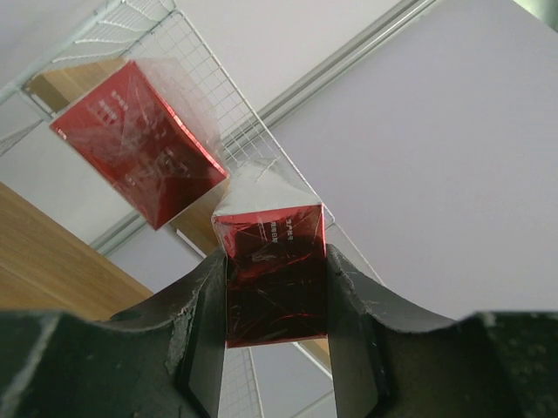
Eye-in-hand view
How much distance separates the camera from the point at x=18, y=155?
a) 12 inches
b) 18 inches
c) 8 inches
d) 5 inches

b) 18 inches

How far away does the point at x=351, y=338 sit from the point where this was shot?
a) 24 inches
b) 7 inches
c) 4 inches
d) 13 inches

c) 4 inches

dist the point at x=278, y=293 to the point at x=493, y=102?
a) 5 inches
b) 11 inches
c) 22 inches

c) 22 inches

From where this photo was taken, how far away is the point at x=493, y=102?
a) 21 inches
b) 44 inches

a) 21 inches

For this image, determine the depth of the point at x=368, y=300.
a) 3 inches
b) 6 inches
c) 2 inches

a) 3 inches

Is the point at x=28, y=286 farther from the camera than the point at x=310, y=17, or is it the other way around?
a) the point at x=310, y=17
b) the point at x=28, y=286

a) the point at x=310, y=17

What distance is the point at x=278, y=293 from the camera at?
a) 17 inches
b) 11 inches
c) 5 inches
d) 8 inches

c) 5 inches

